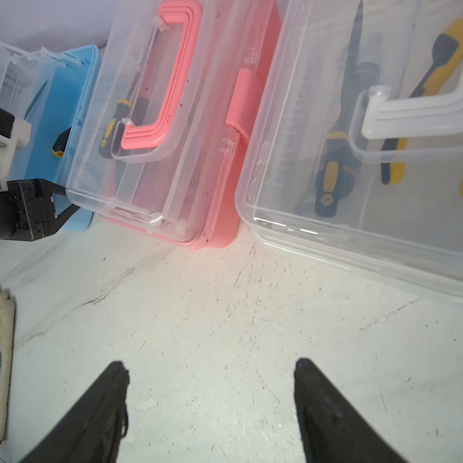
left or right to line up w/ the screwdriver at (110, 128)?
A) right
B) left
B
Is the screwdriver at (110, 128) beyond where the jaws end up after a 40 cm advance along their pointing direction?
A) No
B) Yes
A
